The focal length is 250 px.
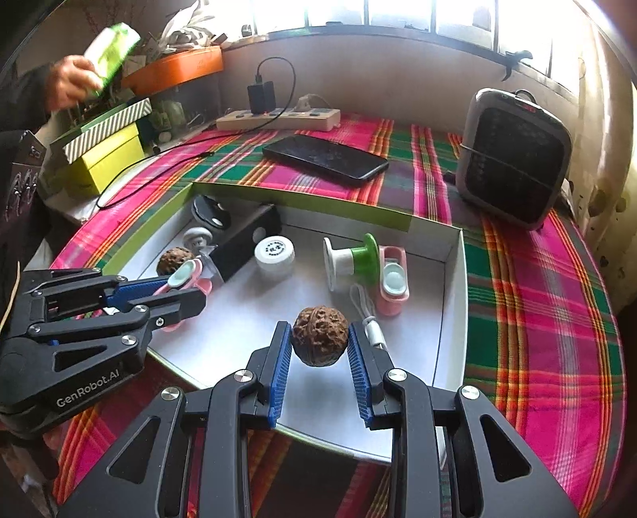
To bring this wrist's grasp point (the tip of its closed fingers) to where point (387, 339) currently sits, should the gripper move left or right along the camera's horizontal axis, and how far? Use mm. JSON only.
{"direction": "right", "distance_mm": 41}

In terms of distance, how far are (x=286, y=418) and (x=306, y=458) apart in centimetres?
2.5

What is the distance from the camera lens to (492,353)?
123 mm

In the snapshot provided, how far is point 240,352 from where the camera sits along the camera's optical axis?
13.5 cm

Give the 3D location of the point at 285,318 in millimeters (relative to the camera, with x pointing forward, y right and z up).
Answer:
(150, -19, -32)

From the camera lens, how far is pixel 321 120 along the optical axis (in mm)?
360

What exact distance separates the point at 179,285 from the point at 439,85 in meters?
0.546

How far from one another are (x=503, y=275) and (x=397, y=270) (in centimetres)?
11.0

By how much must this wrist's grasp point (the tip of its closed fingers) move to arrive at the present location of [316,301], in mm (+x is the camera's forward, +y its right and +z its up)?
(28, -1, 15)

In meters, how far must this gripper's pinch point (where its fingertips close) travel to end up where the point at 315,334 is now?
0.023

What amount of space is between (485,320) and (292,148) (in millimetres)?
294

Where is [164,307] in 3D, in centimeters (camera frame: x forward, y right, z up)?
(11.5, -8.4, -2.2)

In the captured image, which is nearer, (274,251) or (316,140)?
(274,251)

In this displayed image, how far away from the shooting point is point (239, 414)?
0.062 m

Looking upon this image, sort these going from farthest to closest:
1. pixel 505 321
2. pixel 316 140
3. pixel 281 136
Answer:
pixel 281 136 > pixel 316 140 > pixel 505 321

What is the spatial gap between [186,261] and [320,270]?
93 mm

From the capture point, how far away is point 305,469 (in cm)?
9.2

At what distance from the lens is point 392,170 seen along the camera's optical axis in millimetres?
271

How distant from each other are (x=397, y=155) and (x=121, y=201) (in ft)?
1.375

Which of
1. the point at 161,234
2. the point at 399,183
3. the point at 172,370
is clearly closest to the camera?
the point at 172,370

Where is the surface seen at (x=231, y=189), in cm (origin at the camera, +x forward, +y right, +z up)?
(19.8, -7.4, 6.8)

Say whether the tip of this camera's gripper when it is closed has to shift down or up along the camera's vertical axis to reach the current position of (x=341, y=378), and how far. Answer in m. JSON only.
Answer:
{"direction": "down", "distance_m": 0.024}

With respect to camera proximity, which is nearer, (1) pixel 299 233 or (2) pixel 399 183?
(1) pixel 299 233

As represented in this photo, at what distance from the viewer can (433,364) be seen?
12.3 centimetres

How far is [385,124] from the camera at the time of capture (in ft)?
1.327

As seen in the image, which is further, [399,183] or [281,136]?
[281,136]

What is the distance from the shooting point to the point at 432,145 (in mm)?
340
